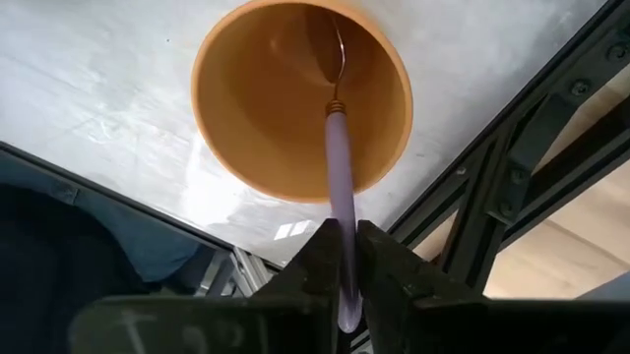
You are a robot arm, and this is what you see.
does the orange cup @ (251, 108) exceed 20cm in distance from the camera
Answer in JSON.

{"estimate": false}

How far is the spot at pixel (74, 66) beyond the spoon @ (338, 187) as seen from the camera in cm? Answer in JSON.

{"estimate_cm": 13.3}

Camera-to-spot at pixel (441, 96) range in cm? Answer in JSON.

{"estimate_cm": 20.4}

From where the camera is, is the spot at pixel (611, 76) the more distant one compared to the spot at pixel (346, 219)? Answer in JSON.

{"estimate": true}

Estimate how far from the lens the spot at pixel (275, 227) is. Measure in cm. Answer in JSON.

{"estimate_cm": 29.9}

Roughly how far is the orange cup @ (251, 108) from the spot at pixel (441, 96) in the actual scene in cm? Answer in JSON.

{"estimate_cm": 12.5}

